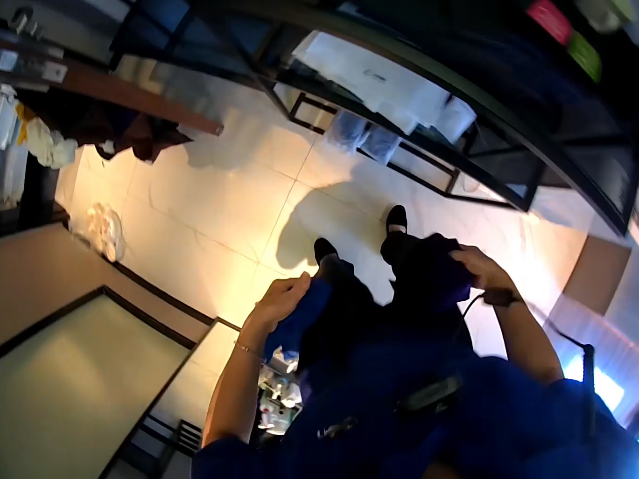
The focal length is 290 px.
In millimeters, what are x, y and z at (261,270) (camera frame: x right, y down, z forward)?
(-248, 132, 1210)

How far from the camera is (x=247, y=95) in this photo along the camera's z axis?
1082 millimetres

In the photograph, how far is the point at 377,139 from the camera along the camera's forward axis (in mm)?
1042

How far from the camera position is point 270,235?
117.9 centimetres

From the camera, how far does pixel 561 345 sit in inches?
44.88

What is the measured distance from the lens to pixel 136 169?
113.7cm

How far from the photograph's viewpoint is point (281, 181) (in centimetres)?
114.1

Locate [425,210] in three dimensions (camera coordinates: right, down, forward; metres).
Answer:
(0.436, -0.120, 1.120)

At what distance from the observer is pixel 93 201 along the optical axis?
3.912 ft

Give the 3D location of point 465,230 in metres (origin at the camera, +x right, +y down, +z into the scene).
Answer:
(0.631, -0.039, 1.126)

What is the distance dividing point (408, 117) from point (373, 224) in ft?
2.094

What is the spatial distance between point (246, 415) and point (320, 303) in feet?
0.822

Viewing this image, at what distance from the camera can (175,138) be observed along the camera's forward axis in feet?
2.827

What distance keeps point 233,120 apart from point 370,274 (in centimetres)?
86.7

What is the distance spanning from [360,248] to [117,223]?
3.796 feet

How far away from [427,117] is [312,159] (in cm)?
64.2

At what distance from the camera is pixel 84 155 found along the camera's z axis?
3.622 feet

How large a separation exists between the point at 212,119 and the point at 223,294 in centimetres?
77.0

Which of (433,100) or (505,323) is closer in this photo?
(505,323)
